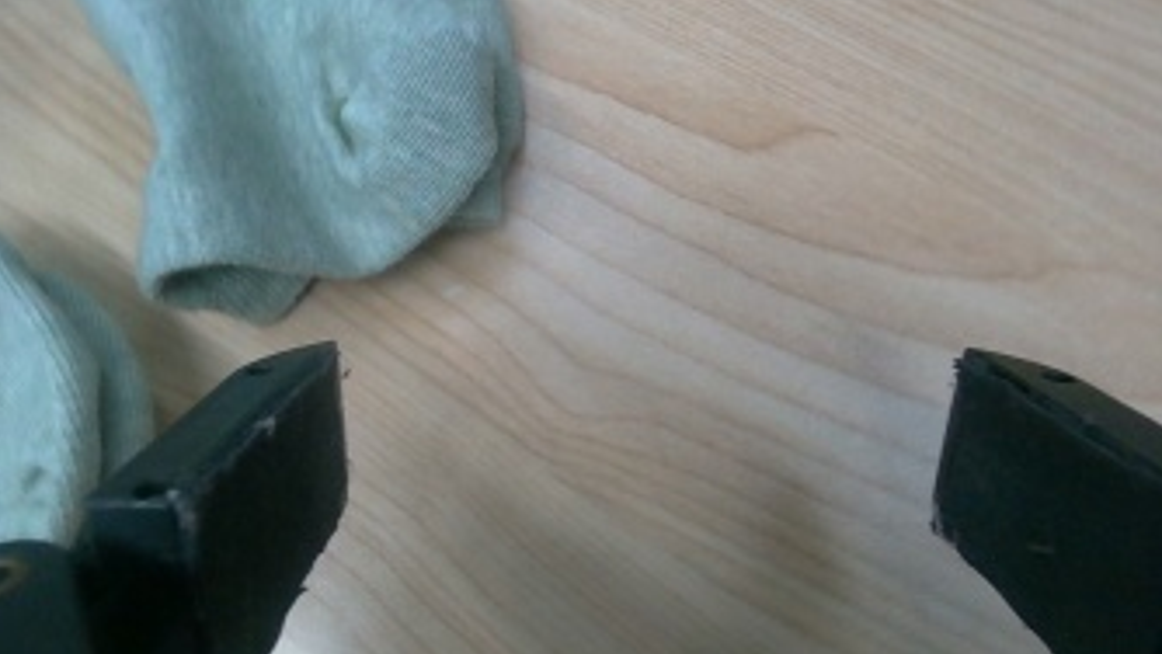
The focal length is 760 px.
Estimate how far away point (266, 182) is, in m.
0.13
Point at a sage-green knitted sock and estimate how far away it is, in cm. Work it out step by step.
Location: (314, 53)
Edges: (157, 131), (509, 46)
Size in pixels = √((509 − 157)² + (131 − 46)²) = 362 px
Physical size ≈ 6.5 cm
Distance = focal length × physical size / size in pixels = 760 × 6.5 / 362 = 13.6 cm
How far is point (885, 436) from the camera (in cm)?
12.7
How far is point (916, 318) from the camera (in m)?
0.13
